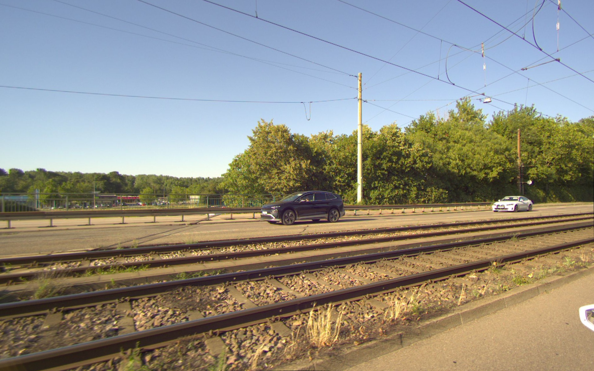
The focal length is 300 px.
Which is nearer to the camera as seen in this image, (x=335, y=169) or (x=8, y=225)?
(x=8, y=225)

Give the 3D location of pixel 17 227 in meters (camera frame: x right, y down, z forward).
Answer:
(-10.87, 1.48, 11.77)

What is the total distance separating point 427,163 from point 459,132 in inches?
617

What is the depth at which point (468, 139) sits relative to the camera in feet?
142

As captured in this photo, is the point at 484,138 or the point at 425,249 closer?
the point at 425,249

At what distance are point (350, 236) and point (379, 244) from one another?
188cm

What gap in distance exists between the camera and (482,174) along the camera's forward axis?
3996 centimetres

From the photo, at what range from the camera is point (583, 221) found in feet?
42.7

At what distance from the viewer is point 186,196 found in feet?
62.7

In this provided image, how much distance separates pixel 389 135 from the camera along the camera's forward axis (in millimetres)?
33803

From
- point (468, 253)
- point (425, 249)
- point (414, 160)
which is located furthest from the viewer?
point (414, 160)

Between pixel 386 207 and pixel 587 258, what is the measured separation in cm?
2118

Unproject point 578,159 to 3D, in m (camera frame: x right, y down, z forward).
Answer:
(56.88, -5.44, 61.98)

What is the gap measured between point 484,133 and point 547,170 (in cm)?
2062

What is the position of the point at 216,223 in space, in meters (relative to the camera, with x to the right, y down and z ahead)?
(-3.73, 1.57, 13.73)

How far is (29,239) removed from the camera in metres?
8.73

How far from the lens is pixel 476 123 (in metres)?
45.1

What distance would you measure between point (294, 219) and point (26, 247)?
10.1 meters

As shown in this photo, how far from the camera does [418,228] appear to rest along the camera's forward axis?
10.8 meters

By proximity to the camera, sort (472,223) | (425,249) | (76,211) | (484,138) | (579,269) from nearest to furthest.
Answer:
(579,269)
(425,249)
(472,223)
(76,211)
(484,138)

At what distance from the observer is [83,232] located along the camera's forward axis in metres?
10.5

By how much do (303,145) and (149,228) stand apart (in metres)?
18.7
